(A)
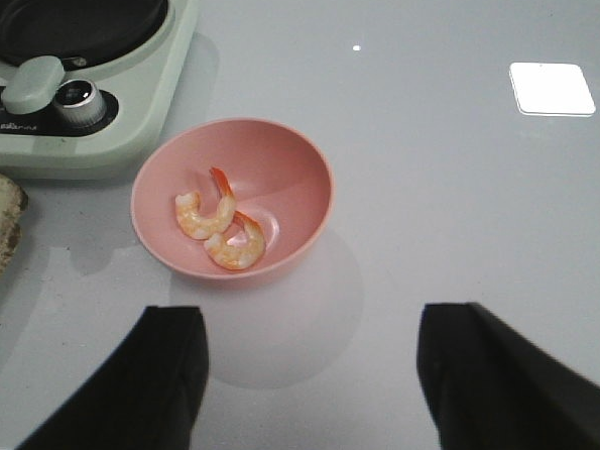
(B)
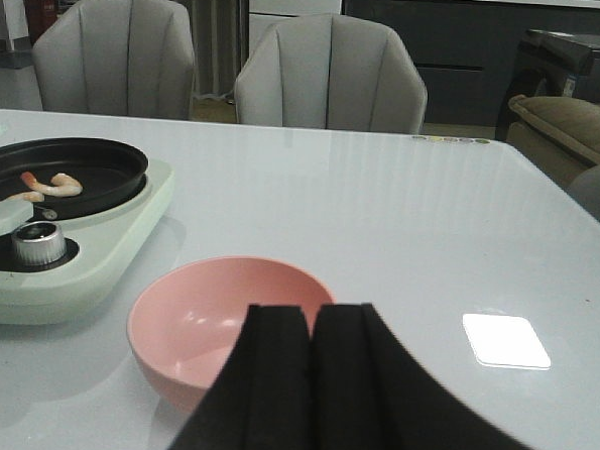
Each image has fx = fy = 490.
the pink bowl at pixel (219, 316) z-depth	37.6 centimeters.
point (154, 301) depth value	36.3 centimeters.
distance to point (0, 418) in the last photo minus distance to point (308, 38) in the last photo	-94.7 centimeters.
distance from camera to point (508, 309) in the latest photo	44.9 centimeters.
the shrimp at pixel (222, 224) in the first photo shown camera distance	36.8 centimeters.
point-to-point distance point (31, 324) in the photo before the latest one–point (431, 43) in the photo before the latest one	43.8 centimeters.
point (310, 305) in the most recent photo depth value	35.9 centimeters.
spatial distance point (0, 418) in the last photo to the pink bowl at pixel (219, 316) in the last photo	14.8 centimeters.
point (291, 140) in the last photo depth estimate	85.7 centimeters.
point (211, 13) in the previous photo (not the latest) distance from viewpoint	54.9 centimeters.
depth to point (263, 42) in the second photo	123.1 centimeters.
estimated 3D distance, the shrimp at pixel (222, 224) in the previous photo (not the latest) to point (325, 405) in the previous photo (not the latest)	14.6 centimeters.
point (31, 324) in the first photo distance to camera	34.6 centimeters.
